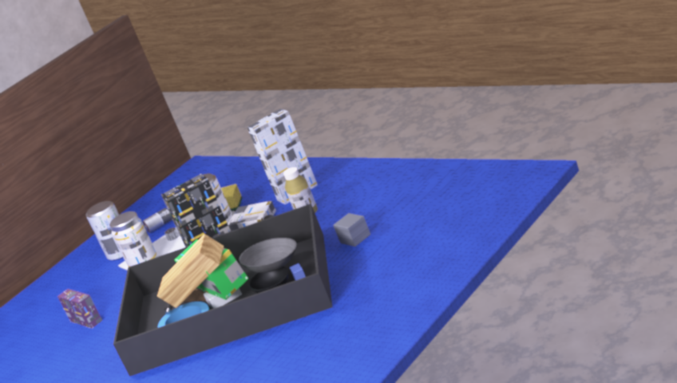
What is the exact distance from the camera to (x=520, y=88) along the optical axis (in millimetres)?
4807

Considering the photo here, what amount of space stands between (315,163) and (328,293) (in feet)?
2.127

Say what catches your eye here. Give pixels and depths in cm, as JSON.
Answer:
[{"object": "bottle", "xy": [298, 190], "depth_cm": 255.5}, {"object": "can", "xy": [103, 228], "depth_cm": 268.4}]

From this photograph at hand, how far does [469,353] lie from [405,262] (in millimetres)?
1135

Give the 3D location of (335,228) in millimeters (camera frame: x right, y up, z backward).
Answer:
(-6, -74, -2405)

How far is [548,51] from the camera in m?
4.649

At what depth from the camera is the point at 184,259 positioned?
230.4 cm

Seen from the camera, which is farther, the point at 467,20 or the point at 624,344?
the point at 467,20

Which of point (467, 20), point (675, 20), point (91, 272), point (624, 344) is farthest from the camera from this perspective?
point (467, 20)

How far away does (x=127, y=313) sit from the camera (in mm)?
2355

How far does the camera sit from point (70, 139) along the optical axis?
2881 mm

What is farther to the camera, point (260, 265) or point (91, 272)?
point (91, 272)

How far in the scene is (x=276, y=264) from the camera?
2316mm

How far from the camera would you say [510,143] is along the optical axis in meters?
4.400

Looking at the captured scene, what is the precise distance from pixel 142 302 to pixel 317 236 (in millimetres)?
406

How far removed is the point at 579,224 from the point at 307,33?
2.072 metres

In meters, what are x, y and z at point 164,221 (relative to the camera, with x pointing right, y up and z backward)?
(-0.400, -0.069, -2.792)

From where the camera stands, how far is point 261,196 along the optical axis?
9.051 feet
